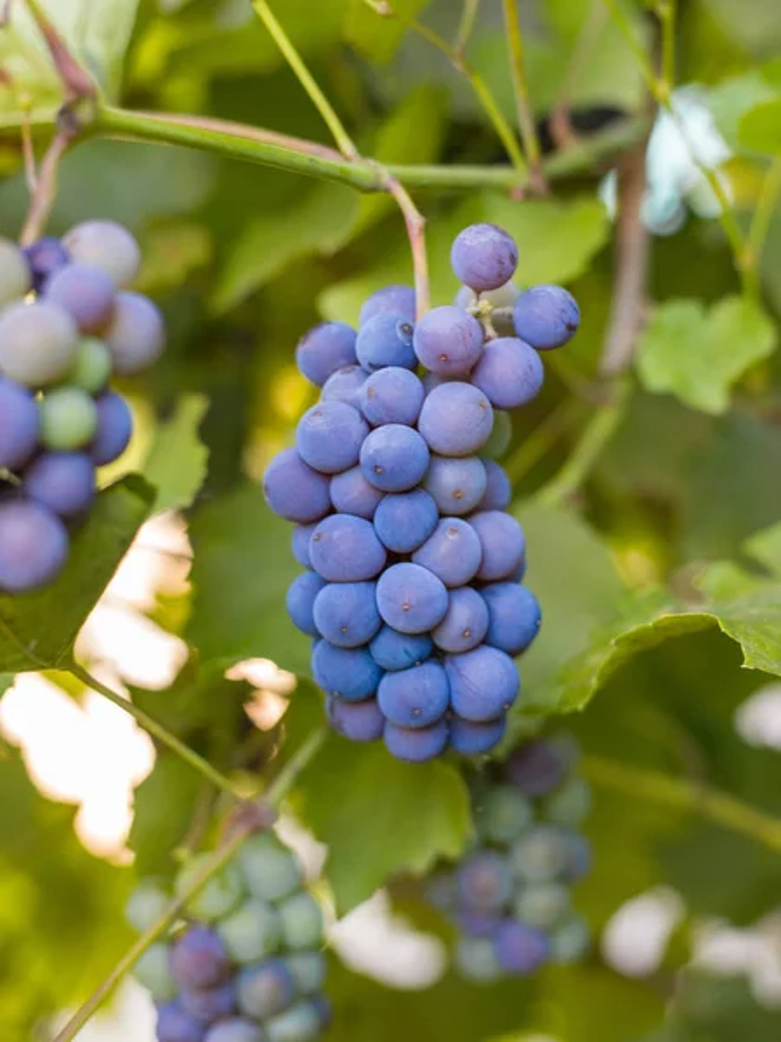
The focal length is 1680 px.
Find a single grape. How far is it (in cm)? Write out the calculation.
Position in the image: (134, 334)
Endpoints: (131, 375), (137, 294)
Span in the image = √((137 - 131)² + (375 - 294)²) = 81 px
Actual span ≈ 1.7 cm
Distance = focal length × actual span / span in the image = 1680 × 1.7 / 81 = 35.3 cm
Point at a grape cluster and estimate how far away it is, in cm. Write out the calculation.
Position in the image: (420, 506)
Endpoints: (394, 751), (467, 230)
Span in the image = √((467 - 394)² + (751 - 230)²) = 526 px
Actual span ≈ 11.7 cm
Distance = focal length × actual span / span in the image = 1680 × 11.7 / 526 = 37.4 cm
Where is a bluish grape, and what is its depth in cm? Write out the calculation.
Position in the image: (105, 249)
Endpoints: (68, 231), (139, 266)
Span in the image = √((139 - 68)² + (266 - 231)²) = 79 px
Actual span ≈ 1.6 cm
Distance = focal length × actual span / span in the image = 1680 × 1.6 / 79 = 34.0 cm
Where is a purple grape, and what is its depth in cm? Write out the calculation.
Position in the image: (448, 341)
Endpoints: (433, 309), (464, 375)
Span in the image = √((464 - 433)² + (375 - 309)²) = 73 px
Actual span ≈ 1.6 cm
Distance = focal length × actual span / span in the image = 1680 × 1.6 / 73 = 36.8 cm
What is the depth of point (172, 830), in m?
0.506
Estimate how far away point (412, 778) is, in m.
0.471
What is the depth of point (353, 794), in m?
0.474
